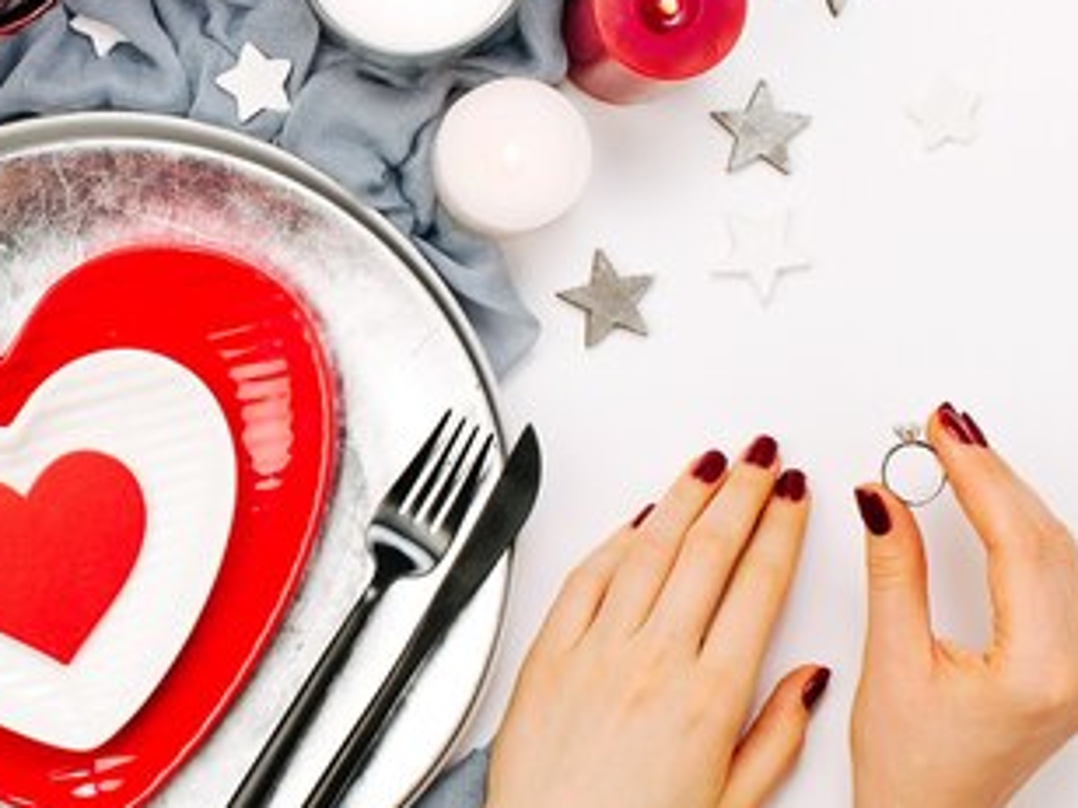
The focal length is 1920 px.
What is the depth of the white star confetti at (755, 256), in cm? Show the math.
Edge pixels: (713, 267), (810, 266)
Actual span ≈ 4.0 cm
Span in pixels = sqrt((810 - 713)^2 + (267 - 266)^2) = 97 px
Depth = focal length * actual span / span in pixels = 1920 * 4.0 / 97 = 79.2 cm
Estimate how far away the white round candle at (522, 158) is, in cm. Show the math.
Edge pixels: (430, 158), (594, 158)
Actual span ≈ 6.4 cm
Span in pixels = 594 - 430 = 164 px
Depth = focal length * actual span / span in pixels = 1920 * 6.4 / 164 = 74.9 cm
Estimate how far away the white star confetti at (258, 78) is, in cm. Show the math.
Edge pixels: (251, 43), (251, 121)
Actual span ≈ 3.2 cm
Span in pixels = 121 - 43 = 78 px
Depth = focal length * actual span / span in pixels = 1920 * 3.2 / 78 = 78.8 cm
